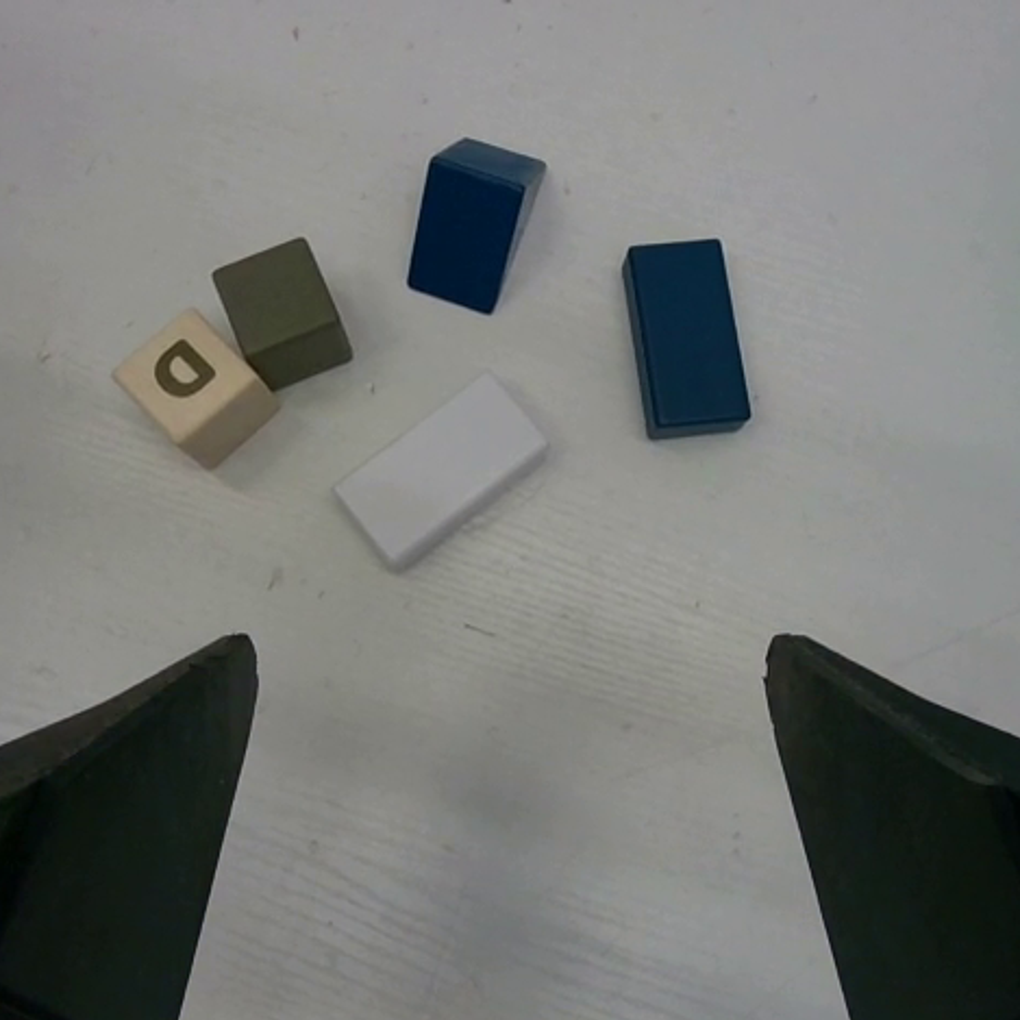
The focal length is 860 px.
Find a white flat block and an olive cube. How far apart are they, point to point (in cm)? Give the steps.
White flat block: at (444, 466), depth ≈ 25.1 cm
Olive cube: at (283, 312), depth ≈ 23.8 cm
Difference across the image ≈ 6.1 cm
Depth difference = 25.1 − 23.8 = 1.3 cm
Distance = √(difference across the image² + depth difference²) = √(6.1² + 1.3²) = 6.2 cm
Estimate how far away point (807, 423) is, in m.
0.269
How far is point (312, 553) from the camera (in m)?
0.255
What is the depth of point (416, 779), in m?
0.245
